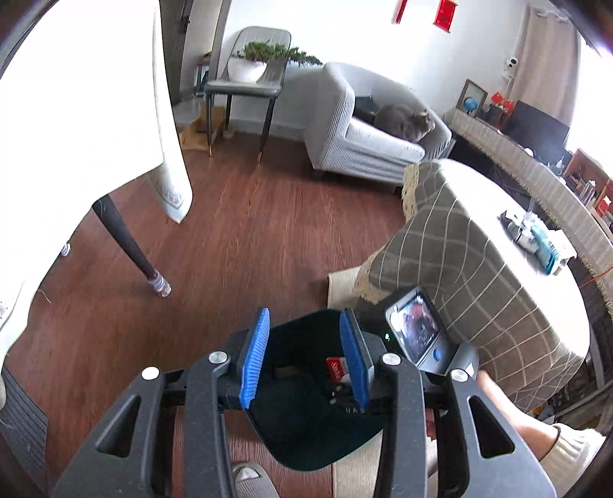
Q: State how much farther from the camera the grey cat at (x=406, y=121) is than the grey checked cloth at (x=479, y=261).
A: 752 millimetres.
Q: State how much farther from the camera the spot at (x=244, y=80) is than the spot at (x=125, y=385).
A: 606 millimetres.
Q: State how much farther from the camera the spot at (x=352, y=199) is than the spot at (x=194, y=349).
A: 645 millimetres.
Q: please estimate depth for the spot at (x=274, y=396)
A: 486 millimetres.
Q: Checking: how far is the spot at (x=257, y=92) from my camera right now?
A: 963 millimetres.
